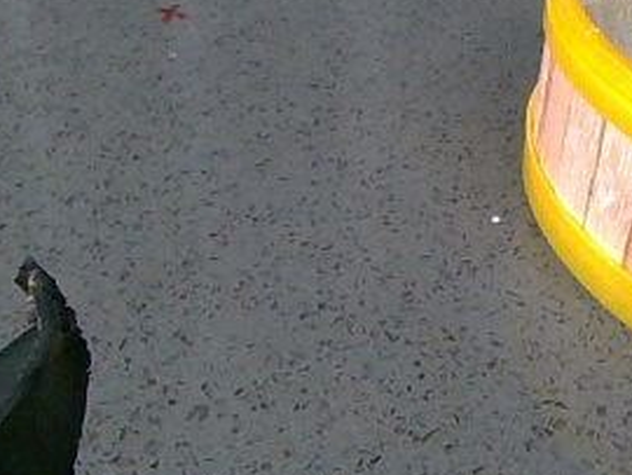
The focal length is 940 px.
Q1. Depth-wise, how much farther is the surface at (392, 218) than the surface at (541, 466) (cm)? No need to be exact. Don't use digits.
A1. Seven centimetres

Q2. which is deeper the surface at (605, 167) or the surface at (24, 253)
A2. The surface at (24, 253)

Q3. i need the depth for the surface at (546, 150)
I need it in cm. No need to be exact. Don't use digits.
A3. Twenty-seven centimetres

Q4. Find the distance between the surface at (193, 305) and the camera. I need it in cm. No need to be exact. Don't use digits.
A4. Twenty-six centimetres

